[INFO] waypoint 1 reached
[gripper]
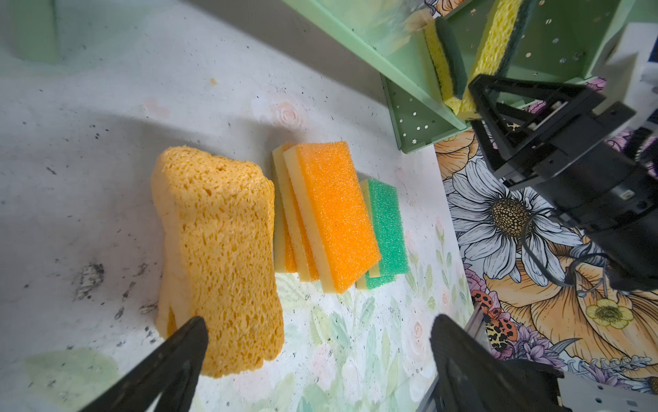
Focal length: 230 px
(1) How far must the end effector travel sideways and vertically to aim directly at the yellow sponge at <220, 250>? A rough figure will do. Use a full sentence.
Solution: Getting the TCP in line with the yellow sponge at <220, 250> takes 5 cm to the left and 1 cm up.
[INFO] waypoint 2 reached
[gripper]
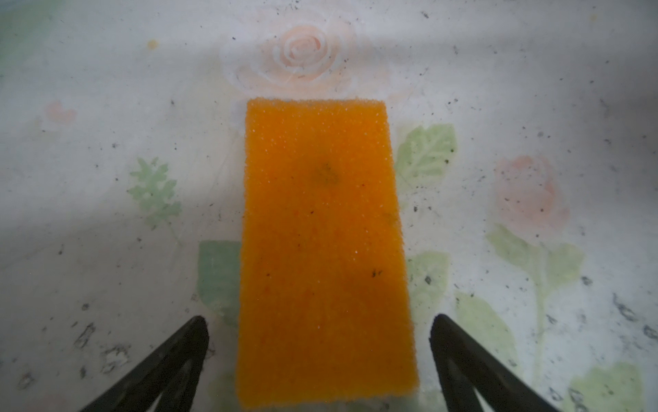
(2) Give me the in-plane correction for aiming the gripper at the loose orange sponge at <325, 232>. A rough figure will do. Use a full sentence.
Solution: You point straight at the loose orange sponge at <325, 232> after moving 0 cm to the right and 3 cm up.
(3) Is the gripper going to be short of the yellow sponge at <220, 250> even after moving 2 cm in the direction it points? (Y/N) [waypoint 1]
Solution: Y
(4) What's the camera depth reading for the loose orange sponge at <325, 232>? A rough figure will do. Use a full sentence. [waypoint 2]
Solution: The estimated depth of the loose orange sponge at <325, 232> from the camera is 10 cm.
